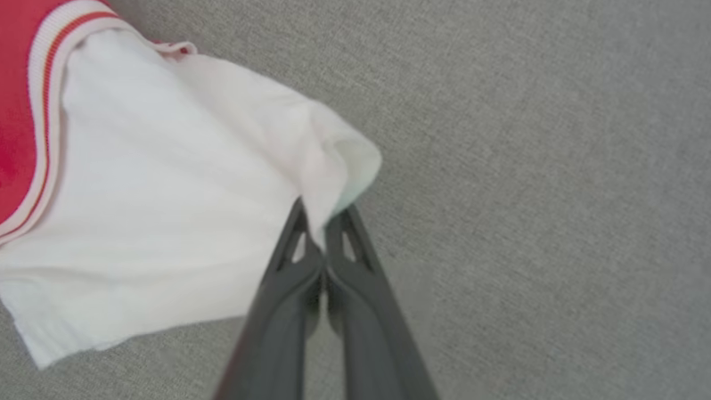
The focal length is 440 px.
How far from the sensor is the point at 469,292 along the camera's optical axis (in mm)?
224

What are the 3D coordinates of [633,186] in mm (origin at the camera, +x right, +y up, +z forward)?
(149, 8, 246)

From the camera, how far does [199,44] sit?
0.204 meters

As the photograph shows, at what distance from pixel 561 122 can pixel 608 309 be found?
10.1 centimetres

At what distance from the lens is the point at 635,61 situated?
25.4cm

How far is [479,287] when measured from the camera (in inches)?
8.85

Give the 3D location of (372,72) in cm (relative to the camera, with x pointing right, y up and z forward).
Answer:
(0.9, 6.5, 21.9)

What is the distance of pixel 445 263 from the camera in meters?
0.222

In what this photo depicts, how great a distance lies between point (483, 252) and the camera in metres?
0.226

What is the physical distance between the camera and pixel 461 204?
8.86 inches

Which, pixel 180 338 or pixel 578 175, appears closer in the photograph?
pixel 180 338

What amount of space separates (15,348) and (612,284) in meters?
0.298

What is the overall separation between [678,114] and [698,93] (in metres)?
0.021

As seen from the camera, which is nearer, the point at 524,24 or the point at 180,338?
the point at 180,338

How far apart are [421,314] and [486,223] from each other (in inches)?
2.21

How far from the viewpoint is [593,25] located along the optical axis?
0.822 feet

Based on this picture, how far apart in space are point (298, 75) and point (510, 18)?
0.396 ft

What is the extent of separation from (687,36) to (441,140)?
17.3 cm

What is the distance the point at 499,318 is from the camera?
22.6 centimetres

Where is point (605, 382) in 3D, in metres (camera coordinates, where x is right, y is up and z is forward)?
(0.128, -0.094, 0.236)
